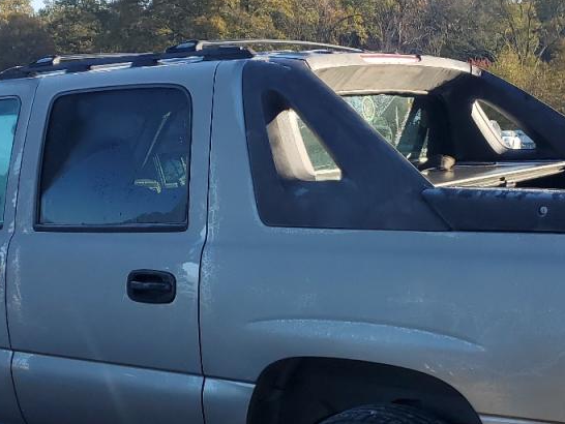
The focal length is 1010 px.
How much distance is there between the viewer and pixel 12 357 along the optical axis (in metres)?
4.13

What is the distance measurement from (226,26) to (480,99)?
166ft

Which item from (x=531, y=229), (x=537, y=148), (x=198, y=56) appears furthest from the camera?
(x=537, y=148)

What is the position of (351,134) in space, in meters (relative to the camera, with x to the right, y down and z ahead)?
(0.23, -0.25, 3.33)

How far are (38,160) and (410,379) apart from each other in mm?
1826

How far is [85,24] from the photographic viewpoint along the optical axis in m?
63.0

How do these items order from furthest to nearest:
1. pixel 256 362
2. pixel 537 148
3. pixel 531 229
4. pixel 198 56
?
pixel 537 148
pixel 198 56
pixel 256 362
pixel 531 229

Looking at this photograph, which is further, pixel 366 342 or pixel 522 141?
pixel 522 141

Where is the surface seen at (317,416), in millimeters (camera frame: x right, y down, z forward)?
(126, 742, 3603)

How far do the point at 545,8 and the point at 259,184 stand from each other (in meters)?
65.3

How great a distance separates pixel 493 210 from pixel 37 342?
2.01 m

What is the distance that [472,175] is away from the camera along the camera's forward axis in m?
4.17

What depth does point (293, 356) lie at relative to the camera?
3.31 metres

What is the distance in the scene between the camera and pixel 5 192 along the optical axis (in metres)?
4.22

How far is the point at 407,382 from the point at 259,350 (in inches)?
20.1

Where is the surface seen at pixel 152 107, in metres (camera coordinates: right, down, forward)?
(-0.49, -0.40, 3.90)

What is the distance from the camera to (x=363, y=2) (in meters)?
60.4

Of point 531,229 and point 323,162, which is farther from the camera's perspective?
point 323,162

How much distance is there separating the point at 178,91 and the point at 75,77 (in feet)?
1.85

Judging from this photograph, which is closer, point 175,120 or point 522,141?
point 175,120

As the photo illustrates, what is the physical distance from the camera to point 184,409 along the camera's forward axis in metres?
3.61

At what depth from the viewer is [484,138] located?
15.6 ft

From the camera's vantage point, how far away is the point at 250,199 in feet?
11.5
